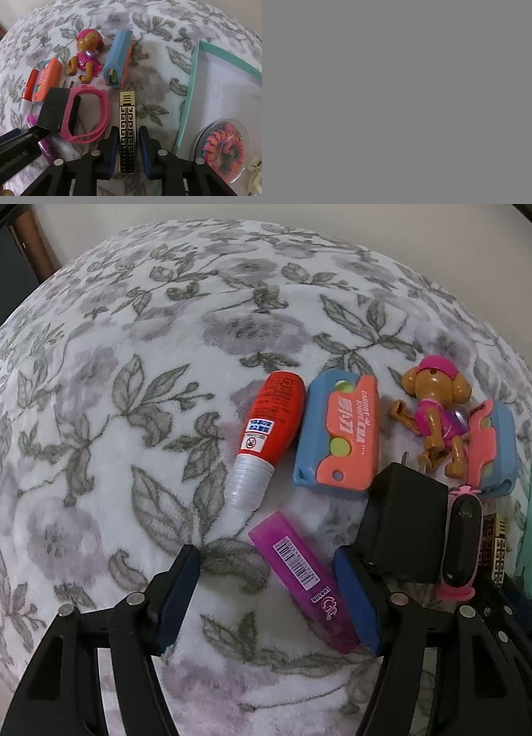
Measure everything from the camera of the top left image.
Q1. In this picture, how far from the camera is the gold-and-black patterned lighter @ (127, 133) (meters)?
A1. roughly 0.108 m

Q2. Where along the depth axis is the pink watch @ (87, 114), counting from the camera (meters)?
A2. roughly 0.138 m

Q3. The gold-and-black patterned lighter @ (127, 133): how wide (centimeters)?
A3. roughly 1.5 cm

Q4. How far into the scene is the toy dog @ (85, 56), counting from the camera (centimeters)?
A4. roughly 13.9 cm

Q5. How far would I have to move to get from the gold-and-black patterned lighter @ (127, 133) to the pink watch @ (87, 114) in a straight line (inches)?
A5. roughly 2.2 in

